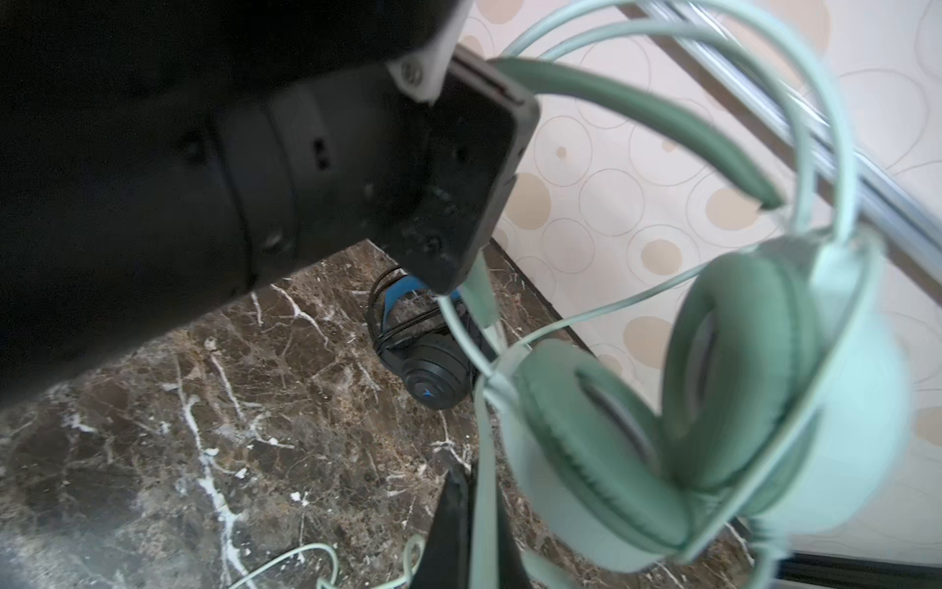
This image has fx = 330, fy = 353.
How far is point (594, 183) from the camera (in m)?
0.53
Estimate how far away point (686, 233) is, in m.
0.48
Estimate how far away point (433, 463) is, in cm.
44.6
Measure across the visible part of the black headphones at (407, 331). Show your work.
Physical size: about 23.1 cm
Opposite edges: (377, 278), (452, 407)
Size in the image = sqrt((452 - 377)^2 + (407 - 278)^2) = 149 px
